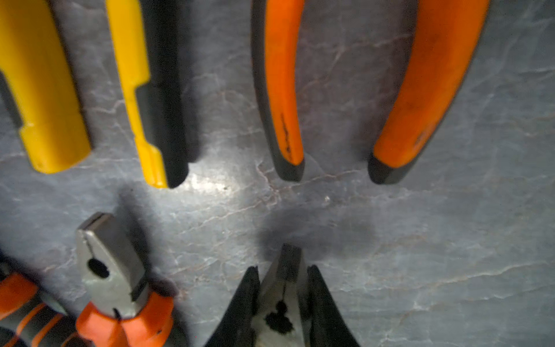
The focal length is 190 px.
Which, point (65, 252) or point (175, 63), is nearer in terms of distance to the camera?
point (175, 63)

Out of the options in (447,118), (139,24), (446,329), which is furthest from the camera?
(446,329)

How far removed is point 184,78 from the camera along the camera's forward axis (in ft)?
0.224

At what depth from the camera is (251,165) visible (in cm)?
8.2

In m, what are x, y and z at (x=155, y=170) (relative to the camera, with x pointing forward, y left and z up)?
(0.064, 0.041, 0.000)

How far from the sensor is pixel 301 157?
0.209ft

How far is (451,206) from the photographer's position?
0.087 metres

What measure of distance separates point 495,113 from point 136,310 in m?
0.178

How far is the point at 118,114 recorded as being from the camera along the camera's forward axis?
75mm

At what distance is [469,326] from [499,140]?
0.401 feet

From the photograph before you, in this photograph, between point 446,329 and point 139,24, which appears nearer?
point 139,24

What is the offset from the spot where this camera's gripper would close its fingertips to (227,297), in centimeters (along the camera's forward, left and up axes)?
(2.4, 3.2, -2.3)

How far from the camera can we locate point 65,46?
2.57 inches

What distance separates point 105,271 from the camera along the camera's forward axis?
9.0 centimetres

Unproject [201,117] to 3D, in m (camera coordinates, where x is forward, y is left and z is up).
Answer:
(0.074, 0.029, 0.018)

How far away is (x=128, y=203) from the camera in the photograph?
0.092 m

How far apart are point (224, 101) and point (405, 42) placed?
63 millimetres

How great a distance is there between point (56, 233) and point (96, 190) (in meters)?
0.041

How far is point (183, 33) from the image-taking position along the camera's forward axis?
0.063 meters

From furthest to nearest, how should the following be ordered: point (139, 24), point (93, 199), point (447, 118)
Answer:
point (93, 199)
point (447, 118)
point (139, 24)

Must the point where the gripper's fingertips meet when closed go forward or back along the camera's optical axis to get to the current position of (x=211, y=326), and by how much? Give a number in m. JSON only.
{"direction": "forward", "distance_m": 0.038}

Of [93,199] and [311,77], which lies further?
[93,199]

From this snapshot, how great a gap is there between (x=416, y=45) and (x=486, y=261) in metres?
0.112

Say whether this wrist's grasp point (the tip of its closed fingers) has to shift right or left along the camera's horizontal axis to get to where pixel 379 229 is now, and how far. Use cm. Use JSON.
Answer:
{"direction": "right", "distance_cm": 4.8}

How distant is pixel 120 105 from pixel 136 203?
0.043 m

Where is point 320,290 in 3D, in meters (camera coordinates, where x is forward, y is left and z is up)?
(0.076, -0.016, -0.044)

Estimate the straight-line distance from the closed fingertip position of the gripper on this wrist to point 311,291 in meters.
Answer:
0.020
